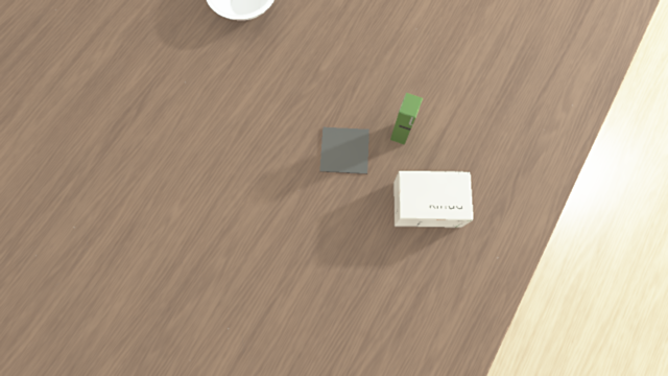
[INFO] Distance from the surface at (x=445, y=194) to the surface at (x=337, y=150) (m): 0.124
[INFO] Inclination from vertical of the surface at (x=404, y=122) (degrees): 0
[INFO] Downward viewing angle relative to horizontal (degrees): 75
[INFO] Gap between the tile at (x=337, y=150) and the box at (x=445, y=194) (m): 0.029
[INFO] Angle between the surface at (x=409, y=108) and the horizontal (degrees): 1
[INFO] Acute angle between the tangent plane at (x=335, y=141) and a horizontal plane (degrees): 0
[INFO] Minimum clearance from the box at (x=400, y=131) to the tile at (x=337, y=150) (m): 0.023
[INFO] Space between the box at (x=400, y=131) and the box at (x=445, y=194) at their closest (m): 0.042
